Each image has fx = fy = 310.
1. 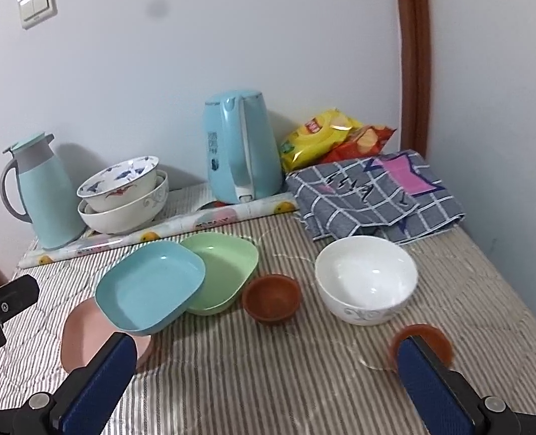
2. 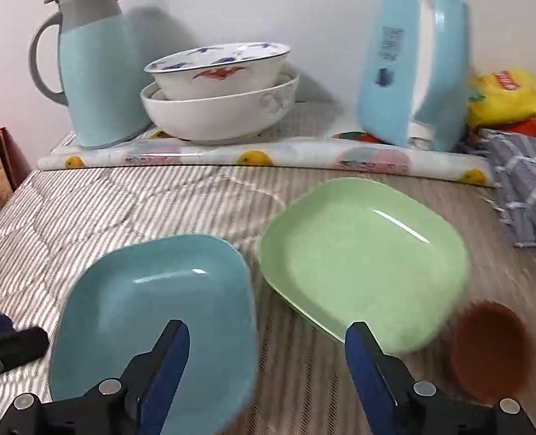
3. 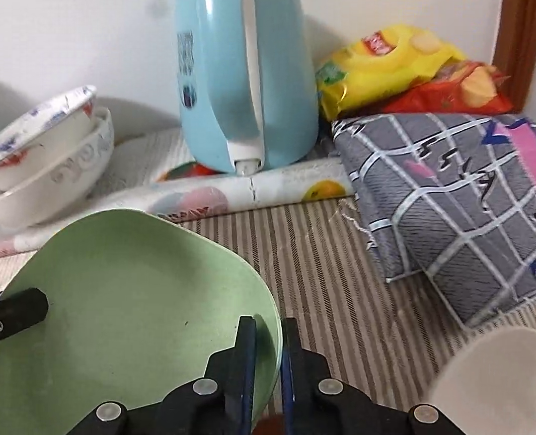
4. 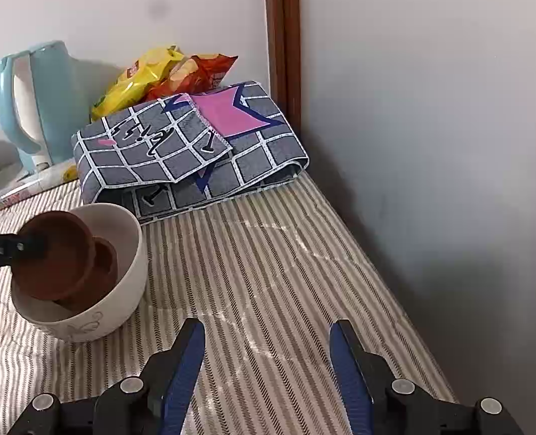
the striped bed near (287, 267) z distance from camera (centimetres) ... 26.5
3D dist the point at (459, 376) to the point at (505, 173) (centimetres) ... 26.5
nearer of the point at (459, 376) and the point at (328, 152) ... point at (459, 376)
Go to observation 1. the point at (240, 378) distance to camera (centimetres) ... 30.9
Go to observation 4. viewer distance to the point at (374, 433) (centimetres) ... 5.7
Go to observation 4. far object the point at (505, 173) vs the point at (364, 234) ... point at (364, 234)
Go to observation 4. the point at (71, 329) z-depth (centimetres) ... 16.5
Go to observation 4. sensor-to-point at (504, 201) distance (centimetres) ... 22.2
